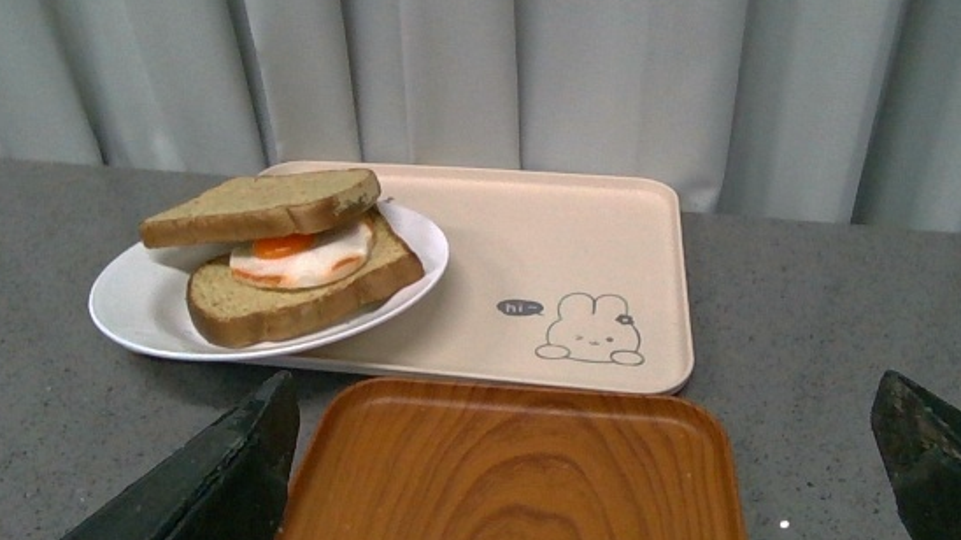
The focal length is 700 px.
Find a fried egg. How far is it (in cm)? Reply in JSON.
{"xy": [300, 260], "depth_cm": 42.1}
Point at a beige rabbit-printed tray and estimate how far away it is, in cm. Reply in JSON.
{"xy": [562, 293], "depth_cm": 49.3}
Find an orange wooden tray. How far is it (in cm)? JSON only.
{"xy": [462, 512], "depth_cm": 34.2}
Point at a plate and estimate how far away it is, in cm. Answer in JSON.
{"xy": [137, 298], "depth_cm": 44.9}
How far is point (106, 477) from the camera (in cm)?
36.7
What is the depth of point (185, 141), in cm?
64.9
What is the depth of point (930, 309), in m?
0.477
